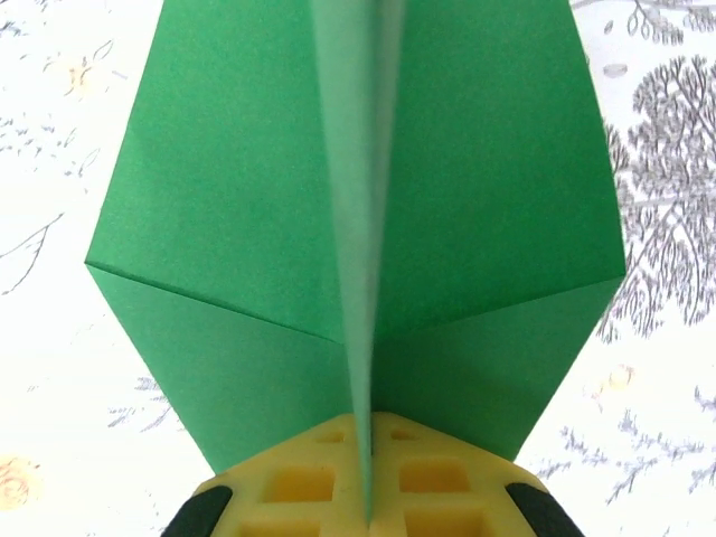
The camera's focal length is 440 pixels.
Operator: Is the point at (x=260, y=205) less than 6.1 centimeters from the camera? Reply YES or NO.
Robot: NO.
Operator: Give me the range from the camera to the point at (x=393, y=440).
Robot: 7.7 centimeters.
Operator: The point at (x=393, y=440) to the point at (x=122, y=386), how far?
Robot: 10.4 centimeters.
